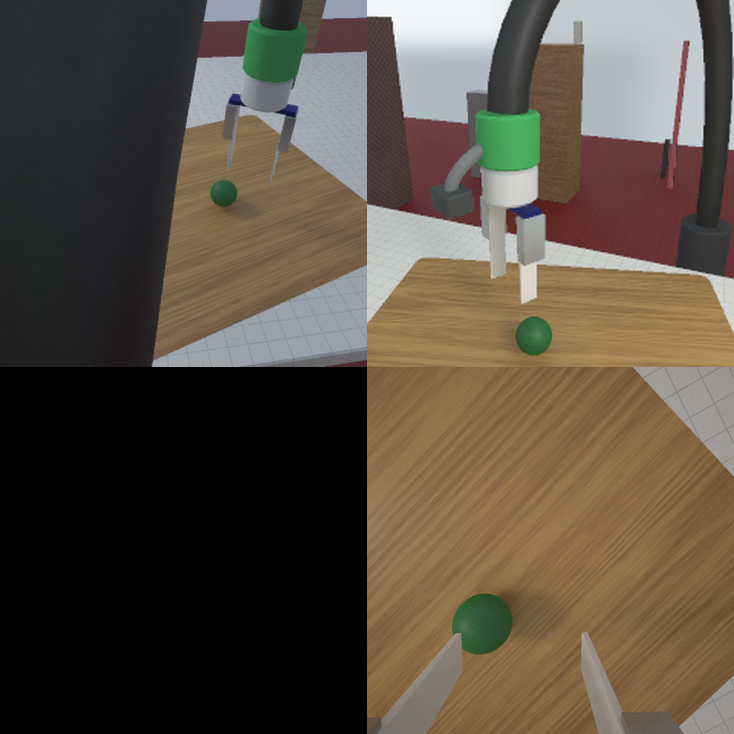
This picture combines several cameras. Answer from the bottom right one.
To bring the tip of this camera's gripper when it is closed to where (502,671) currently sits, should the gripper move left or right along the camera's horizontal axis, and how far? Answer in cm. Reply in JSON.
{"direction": "left", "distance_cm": 2.7}

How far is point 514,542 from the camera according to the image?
18.0 centimetres

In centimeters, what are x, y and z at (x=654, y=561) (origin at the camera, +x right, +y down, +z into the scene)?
(8.7, 1.0, 18.2)

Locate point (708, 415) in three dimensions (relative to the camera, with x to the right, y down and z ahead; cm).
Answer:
(12.7, -10.8, 17.5)

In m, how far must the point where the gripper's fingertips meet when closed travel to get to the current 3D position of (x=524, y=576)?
0.075

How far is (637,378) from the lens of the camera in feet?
0.564

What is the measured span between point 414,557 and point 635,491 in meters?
0.189

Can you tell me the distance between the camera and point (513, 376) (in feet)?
0.561

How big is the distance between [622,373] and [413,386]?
0.538 feet

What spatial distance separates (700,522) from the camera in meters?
0.181

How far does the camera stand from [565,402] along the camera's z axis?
173 millimetres

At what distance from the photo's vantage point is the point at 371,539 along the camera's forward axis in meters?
0.178

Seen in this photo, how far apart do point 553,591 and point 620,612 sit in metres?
0.060

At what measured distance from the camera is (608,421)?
0.571 feet

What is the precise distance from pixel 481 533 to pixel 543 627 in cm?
9.5

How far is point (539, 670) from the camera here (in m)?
0.188

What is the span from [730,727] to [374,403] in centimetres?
40.4

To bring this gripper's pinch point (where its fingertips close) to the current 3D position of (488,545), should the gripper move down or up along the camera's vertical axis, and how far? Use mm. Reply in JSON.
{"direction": "up", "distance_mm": 56}

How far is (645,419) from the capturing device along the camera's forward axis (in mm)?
174

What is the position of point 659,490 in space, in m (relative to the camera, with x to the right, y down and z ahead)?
(0.089, -0.049, 0.178)

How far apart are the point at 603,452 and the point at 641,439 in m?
0.032

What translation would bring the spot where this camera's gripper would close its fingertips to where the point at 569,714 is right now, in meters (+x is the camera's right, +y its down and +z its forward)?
(0.031, 0.091, 0.077)
